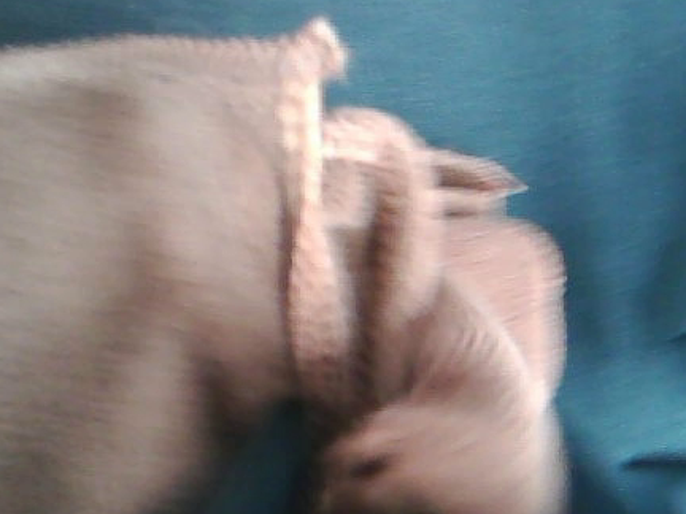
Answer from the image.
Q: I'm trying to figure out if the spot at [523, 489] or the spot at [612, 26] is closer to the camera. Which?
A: The nearer one is the spot at [523, 489].
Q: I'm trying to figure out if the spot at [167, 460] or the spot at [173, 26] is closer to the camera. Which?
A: The nearer one is the spot at [167, 460].
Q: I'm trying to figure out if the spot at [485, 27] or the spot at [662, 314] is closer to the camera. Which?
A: The nearer one is the spot at [485, 27].
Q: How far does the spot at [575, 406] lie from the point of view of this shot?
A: Estimated at 27.1 centimetres.
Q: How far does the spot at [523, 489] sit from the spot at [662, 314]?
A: About 23.9 centimetres, straight-line.
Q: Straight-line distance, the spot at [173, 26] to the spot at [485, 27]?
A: Somewhere around 10.2 centimetres.
